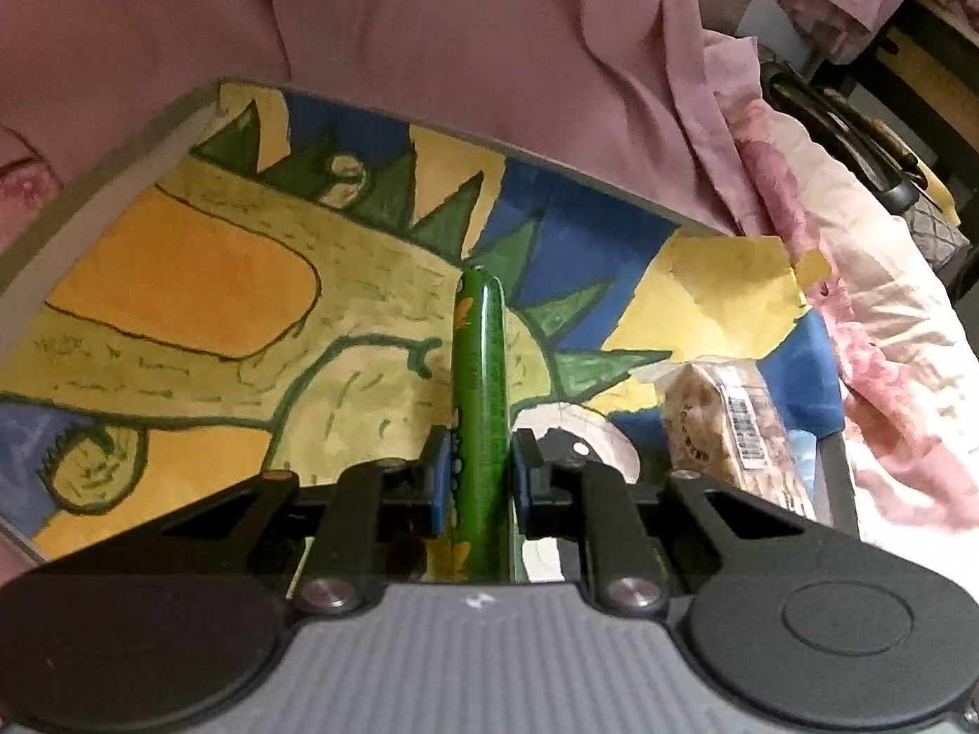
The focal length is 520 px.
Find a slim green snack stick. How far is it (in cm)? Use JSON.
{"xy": [483, 529], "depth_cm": 12.3}
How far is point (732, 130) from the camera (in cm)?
34.1
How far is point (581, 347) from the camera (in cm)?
23.4
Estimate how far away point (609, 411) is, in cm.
21.3
